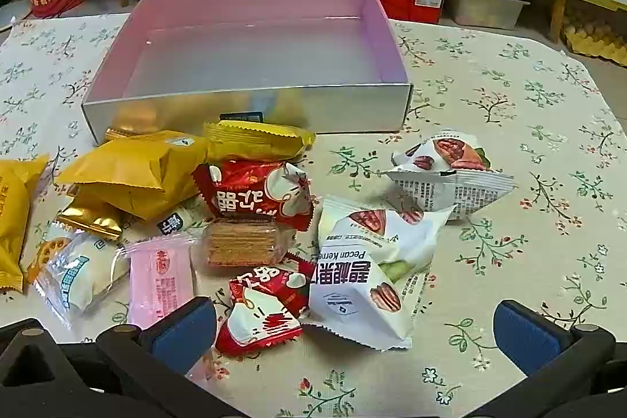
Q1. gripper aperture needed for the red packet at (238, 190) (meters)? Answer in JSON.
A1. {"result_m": 0.032}

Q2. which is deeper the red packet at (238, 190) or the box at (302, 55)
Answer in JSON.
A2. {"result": "box"}

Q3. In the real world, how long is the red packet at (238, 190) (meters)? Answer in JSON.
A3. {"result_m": 0.070}

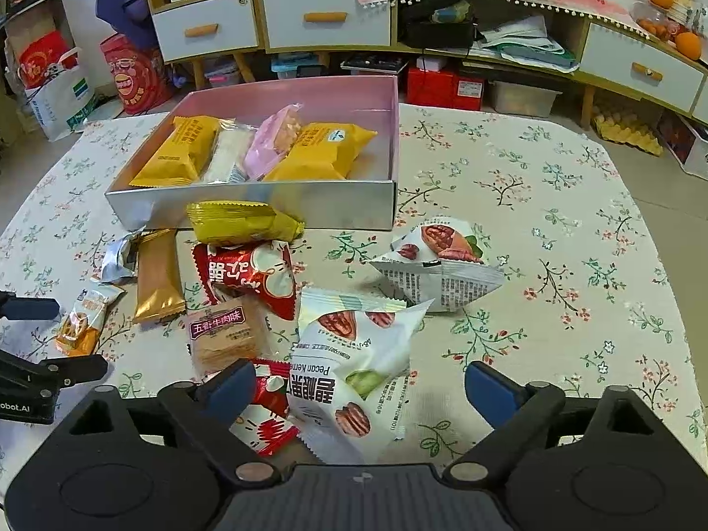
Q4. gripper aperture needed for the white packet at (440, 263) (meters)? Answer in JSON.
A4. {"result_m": 0.054}

